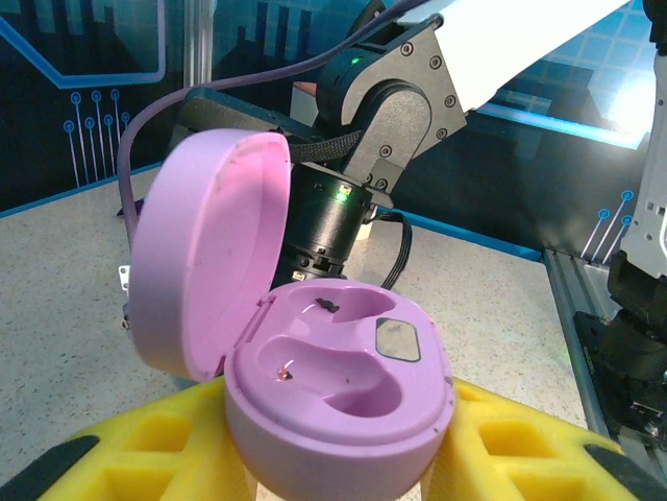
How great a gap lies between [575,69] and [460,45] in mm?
525

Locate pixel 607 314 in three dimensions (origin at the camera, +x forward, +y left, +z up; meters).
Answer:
(0.551, -0.376, -0.089)

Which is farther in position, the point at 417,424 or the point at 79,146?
the point at 79,146

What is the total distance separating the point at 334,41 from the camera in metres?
0.70

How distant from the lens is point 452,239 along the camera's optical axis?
690 millimetres

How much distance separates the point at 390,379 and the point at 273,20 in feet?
2.61

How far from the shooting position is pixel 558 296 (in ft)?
1.89

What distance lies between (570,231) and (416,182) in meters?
0.28

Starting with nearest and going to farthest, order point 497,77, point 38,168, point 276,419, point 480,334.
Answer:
point 276,419 < point 497,77 < point 480,334 < point 38,168

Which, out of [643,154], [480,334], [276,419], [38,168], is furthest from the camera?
[643,154]

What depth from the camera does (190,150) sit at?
7.0 centimetres

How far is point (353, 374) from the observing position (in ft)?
0.24

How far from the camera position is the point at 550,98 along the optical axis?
632 mm

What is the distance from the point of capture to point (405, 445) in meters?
0.06

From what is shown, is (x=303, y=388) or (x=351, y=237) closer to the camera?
(x=303, y=388)

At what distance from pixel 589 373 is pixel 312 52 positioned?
65.0cm

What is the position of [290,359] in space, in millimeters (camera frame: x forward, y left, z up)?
(77, 8, -21)

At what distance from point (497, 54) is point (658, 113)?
0.19m

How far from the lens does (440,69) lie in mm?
209

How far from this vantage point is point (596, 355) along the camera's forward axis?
45.1 cm

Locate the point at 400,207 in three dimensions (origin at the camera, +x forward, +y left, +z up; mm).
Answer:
(788, -131, 83)

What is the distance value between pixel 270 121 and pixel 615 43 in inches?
24.14

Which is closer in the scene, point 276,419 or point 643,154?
point 276,419
